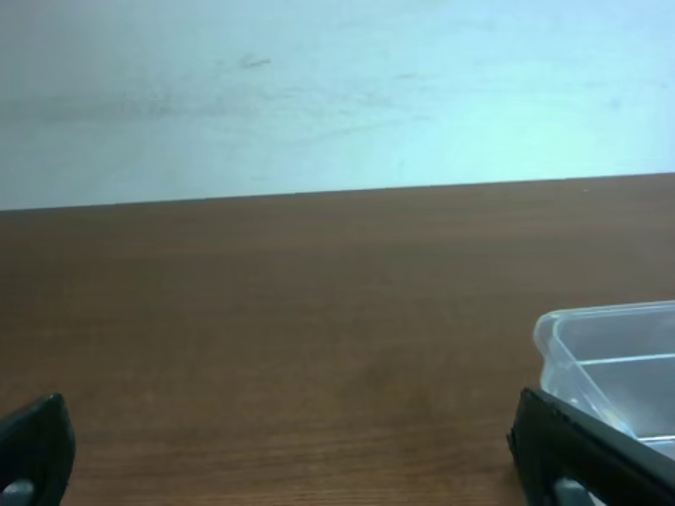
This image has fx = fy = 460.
- What forward distance along the gripper's pointing direction separates the fingertips from the container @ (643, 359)?
- 123 mm
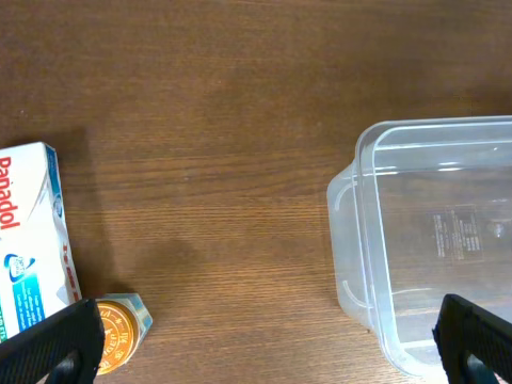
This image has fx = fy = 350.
- What forward distance along the gripper's pointing direction separates the fingertips from the container @ (467, 218)?
- 186 mm
